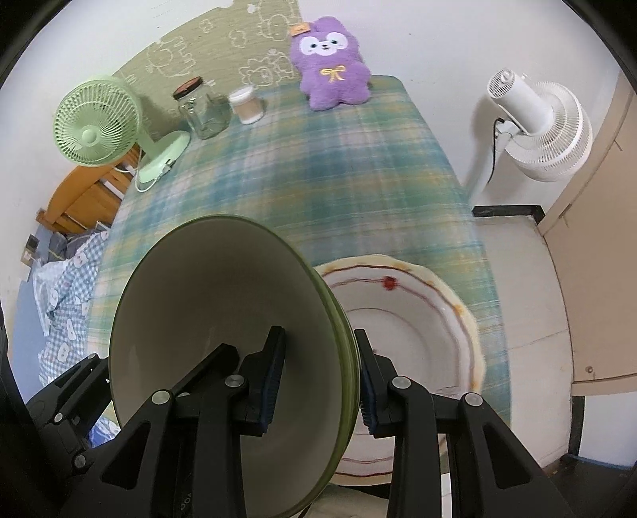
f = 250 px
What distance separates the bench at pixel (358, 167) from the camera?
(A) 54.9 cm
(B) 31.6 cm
B
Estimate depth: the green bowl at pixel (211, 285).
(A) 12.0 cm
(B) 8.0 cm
A
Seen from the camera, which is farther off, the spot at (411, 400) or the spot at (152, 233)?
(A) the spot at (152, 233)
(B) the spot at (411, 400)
A
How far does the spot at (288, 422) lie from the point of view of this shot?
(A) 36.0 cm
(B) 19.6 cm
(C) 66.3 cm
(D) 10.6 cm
D
